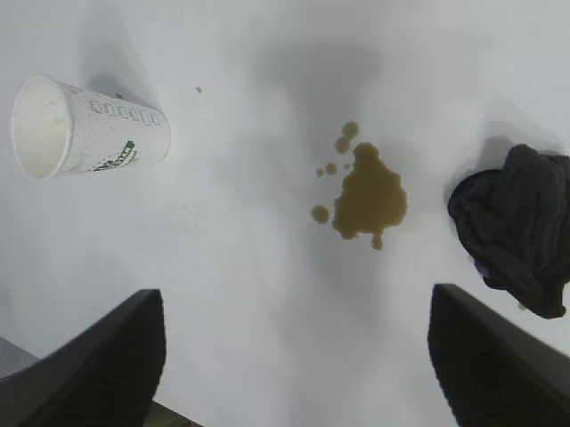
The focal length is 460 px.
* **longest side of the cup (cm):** 12.4
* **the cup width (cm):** 6.3
